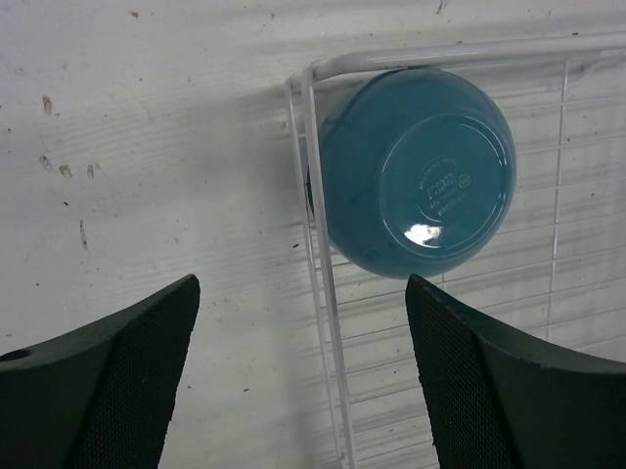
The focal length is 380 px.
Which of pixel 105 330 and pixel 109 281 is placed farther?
pixel 109 281

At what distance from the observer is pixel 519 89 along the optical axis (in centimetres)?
26.9

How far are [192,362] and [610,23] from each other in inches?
15.24

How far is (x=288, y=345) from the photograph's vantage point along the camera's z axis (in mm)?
291

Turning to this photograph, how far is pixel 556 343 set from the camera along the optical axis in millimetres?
346

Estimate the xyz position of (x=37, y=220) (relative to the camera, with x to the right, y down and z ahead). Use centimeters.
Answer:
(-17.3, -1.1, 23.1)

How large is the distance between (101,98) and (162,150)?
44mm

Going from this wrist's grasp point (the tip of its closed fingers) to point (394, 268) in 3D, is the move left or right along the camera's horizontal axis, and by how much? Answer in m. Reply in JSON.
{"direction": "right", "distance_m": 0.047}

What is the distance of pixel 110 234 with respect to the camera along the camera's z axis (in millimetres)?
242

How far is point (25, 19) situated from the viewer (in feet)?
0.664

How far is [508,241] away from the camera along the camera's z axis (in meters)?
0.304

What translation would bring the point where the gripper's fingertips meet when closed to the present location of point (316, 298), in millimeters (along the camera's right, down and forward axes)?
(6, 21, 136)

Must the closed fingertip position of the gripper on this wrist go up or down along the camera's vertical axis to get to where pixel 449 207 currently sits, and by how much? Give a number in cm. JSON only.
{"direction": "up", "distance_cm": 3.9}

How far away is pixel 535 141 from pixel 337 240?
7.52 inches

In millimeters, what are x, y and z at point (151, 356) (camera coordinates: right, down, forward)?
(-48, 34, 108)

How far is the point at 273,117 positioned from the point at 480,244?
14.6 cm

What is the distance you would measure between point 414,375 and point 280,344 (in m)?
0.121

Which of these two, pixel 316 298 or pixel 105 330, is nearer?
pixel 105 330

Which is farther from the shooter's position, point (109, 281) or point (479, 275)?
point (479, 275)

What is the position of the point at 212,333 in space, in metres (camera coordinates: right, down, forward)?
(-0.077, 0.070, 0.276)

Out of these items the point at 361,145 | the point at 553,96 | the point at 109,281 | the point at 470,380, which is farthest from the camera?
the point at 553,96

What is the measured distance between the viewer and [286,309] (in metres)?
0.282

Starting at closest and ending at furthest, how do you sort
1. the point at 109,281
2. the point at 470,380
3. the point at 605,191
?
the point at 470,380 → the point at 109,281 → the point at 605,191

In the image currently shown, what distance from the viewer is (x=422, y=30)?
0.804 feet

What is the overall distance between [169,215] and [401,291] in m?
0.178

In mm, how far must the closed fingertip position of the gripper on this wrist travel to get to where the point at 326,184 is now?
62

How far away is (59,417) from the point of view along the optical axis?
0.070m
